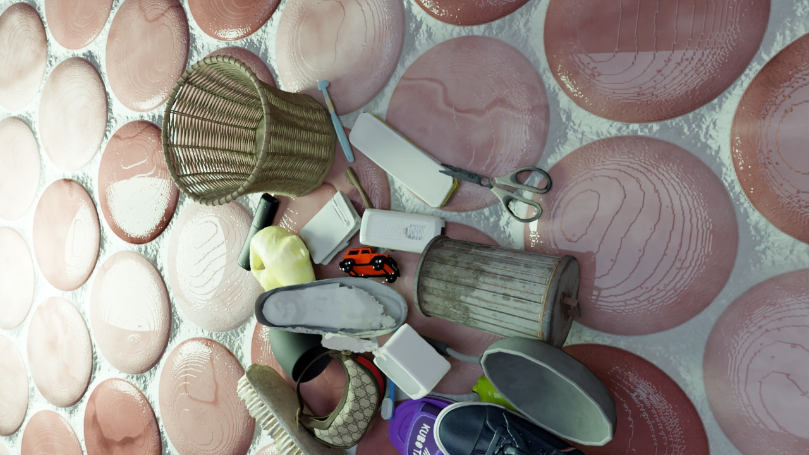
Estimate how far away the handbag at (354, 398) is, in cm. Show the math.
Opposite edges: (340, 351), (340, 448)
Actual span across the line of sight ≈ 16.0 cm
Span in the image = 448 - 351 = 97 px
Focal length ≈ 580 px
Distance = focal length × actual span / span in the image = 580 × 16.0 / 97 = 95.7 cm
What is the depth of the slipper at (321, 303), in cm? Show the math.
Opposite edges: (254, 307), (407, 307)
Actual span across the line of sight ≈ 24.8 cm
Span in the image = 407 - 254 = 153 px
Distance = focal length × actual span / span in the image = 580 × 24.8 / 153 = 94.0 cm
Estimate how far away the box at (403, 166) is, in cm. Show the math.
Opposite edges: (355, 121), (451, 196)
Actual span across the line of sight ≈ 19.4 cm
Span in the image = √((451 - 355)² + (196 - 121)²) = 122 px
Distance = focal length × actual span / span in the image = 580 × 19.4 / 122 = 92.2 cm
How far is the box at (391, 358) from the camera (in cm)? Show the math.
Opposite edges: (329, 334), (428, 393)
Actual span across the line of sight ≈ 17.3 cm
Span in the image = √((428 - 329)² + (393 - 334)²) = 115 px
Distance = focal length × actual span / span in the image = 580 × 17.3 / 115 = 87.3 cm
